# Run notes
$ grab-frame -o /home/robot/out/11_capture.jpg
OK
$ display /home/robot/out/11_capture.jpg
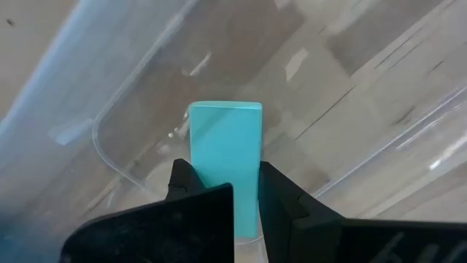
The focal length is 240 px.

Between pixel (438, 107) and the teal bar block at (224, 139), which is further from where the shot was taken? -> Pixel (438, 107)
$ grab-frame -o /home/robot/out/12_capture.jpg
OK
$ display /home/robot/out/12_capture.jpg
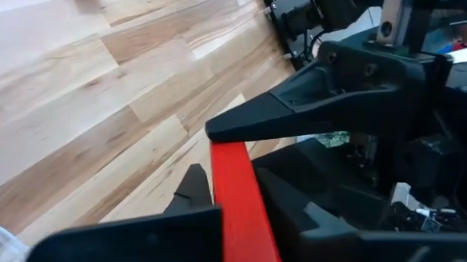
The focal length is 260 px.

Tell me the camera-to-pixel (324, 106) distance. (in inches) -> Around 4.7 inches
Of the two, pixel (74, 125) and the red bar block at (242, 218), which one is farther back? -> Pixel (74, 125)
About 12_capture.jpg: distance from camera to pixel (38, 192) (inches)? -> Around 9.5 inches
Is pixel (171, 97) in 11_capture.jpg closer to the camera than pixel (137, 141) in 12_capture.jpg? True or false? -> True
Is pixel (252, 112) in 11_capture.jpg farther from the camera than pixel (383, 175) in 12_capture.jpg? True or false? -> False
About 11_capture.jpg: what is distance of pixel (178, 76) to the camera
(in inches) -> Around 4.3 inches
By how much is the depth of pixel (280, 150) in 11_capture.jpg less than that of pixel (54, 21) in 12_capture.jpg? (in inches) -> 5.8 inches
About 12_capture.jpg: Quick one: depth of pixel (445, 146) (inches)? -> Around 4.3 inches
